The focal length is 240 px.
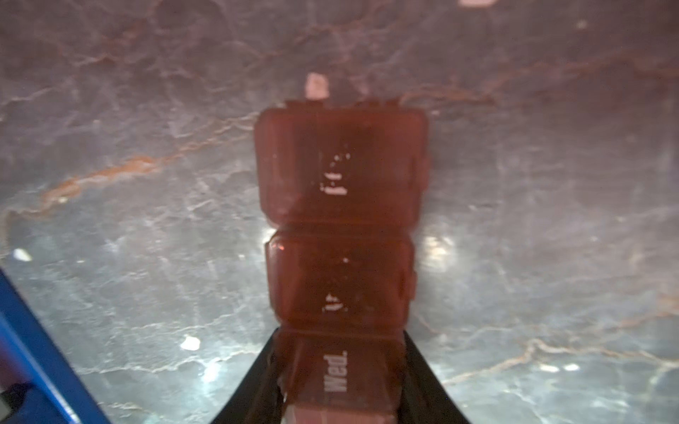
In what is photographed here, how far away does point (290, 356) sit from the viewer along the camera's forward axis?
71 mm

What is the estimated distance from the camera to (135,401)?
0.125m

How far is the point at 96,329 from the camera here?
11.2cm

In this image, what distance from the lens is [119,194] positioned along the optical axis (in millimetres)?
90

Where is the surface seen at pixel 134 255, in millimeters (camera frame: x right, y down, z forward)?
(-82, 19, 97)

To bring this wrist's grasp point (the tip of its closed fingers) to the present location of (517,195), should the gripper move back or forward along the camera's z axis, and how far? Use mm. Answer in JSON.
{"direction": "back", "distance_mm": 18}

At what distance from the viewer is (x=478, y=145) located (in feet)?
0.240

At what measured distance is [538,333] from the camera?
9.0 centimetres

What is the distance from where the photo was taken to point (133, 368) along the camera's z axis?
0.385 feet

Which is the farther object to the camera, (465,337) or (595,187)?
(465,337)

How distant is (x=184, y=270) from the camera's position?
9.7 cm

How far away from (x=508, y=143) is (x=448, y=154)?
0.017 m

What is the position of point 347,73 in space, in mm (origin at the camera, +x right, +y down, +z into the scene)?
(4, -37, 71)

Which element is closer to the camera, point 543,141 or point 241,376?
point 543,141

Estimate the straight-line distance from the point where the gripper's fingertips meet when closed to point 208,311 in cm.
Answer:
5.5

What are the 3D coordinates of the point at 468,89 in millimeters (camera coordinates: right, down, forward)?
(38, -31, 69)

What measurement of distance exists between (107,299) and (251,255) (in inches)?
2.89

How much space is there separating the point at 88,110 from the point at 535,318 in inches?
6.82

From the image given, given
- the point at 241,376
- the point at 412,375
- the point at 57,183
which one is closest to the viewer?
the point at 412,375

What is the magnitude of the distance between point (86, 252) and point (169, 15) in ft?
0.309

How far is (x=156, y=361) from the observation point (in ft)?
0.375

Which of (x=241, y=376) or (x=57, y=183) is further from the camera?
(x=241, y=376)

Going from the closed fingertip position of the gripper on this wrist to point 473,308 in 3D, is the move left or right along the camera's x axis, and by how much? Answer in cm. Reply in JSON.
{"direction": "right", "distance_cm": 5.3}

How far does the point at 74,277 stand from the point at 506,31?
0.180m

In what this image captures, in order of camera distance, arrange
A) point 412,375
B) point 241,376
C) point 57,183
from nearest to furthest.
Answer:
point 412,375
point 57,183
point 241,376

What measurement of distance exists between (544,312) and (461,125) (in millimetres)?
73

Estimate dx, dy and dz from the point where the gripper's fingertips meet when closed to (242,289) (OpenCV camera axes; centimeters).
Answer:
(-3.7, -1.9, 0.3)
